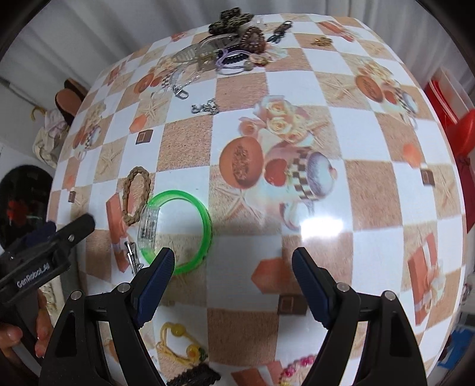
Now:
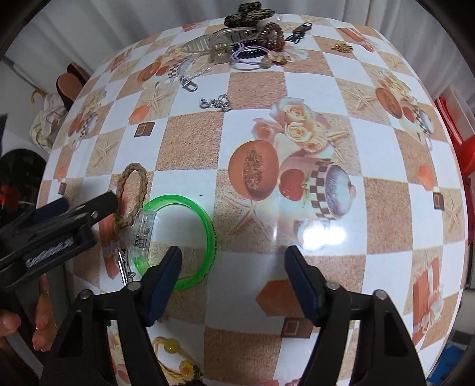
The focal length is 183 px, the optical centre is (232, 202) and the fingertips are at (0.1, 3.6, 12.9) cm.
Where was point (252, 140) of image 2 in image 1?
[239, 137]
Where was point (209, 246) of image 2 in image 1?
[206, 233]
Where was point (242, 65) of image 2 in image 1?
[227, 70]
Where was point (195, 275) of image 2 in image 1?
[195, 259]
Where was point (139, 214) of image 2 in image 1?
[144, 210]
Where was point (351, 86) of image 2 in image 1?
[330, 77]
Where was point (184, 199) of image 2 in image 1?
[183, 193]
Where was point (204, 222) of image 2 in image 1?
[200, 213]
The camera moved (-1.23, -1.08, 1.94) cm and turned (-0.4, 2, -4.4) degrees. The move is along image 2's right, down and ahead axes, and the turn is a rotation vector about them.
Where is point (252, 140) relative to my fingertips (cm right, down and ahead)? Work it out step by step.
Same point in image 1: (239, 137)
Lens distortion: too large to triangulate
Depth by eye ≈ 15.4 cm
Right of the camera ≈ 1.8 cm
Down from the camera ≈ -5.5 cm
Offset = (right, down, depth) − fingertips = (1.8, -5.5, 15.4) − (0.1, 3.6, 12.9) = (1.7, -9.1, 2.5) cm
Between the fingers? no
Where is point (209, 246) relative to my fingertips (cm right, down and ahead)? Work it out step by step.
Same point in image 1: (206, 233)
Lens distortion: too large to triangulate
Depth by eye ≈ 12.7 cm
Right of the camera = (x − centre x) × depth ÷ focal length = (209 − 232) × 12.7 ÷ 183 = -1.6 cm
Down from the camera = (y − centre y) × depth ÷ focal length = (246 − 202) × 12.7 ÷ 183 = 3.1 cm
Offset = (right, down, depth) − fingertips = (-1.6, 3.1, 12.7) − (0.1, 3.6, 12.9) = (-1.7, -0.5, -0.2) cm
Between the fingers? yes
